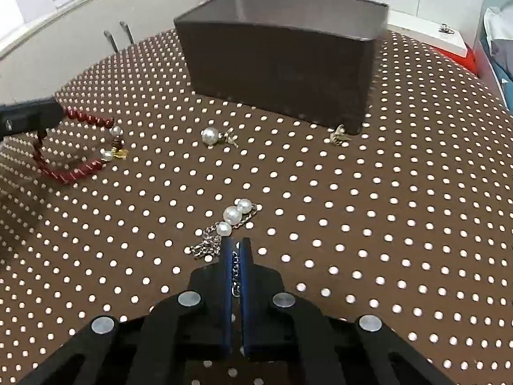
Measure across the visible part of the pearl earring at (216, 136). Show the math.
Real span ≈ 2.3 cm
Opposite edges: (201, 136), (236, 137)
Span in pixels = √((236 - 201)² + (137 - 136)²) = 35 px
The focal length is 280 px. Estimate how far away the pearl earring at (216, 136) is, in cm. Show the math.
Depth = focal length × real span / span in pixels = 280 × 2.3 / 35 = 18.4 cm
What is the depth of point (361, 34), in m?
0.125
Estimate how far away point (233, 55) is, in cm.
17.7
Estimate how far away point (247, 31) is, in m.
0.155
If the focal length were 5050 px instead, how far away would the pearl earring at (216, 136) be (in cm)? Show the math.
Depth = focal length × real span / span in pixels = 5050 × 2.3 / 35 = 331.9 cm
